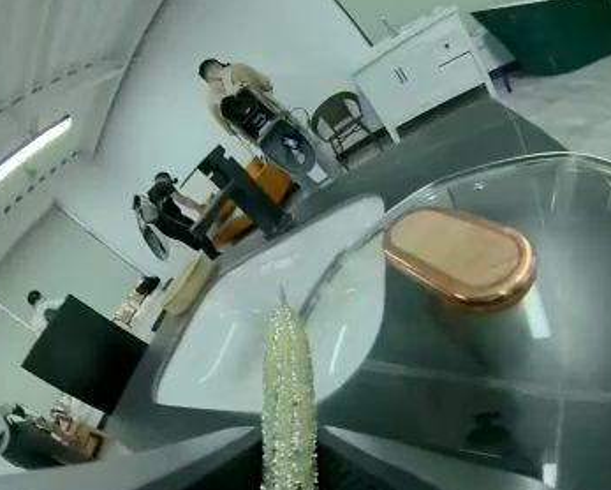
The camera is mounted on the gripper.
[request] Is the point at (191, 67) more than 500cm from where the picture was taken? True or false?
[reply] false
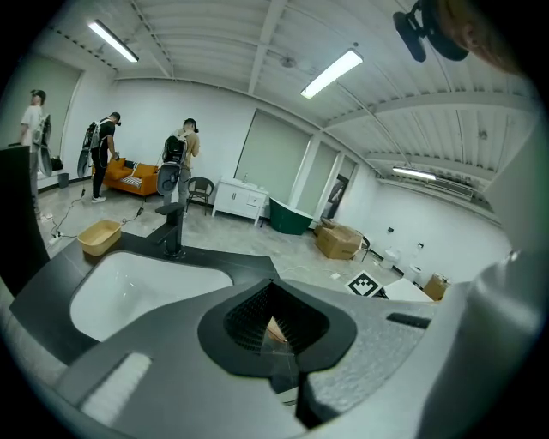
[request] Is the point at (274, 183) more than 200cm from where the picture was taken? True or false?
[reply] true
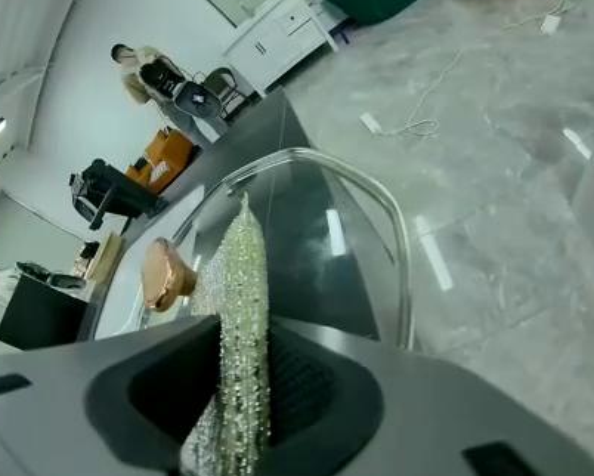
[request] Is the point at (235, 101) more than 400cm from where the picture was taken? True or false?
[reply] false
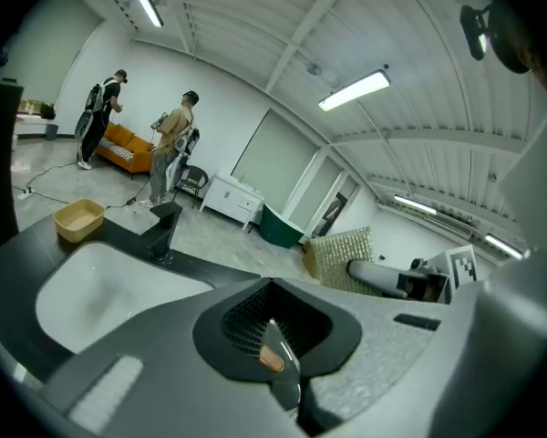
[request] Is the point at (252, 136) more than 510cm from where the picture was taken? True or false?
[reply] false
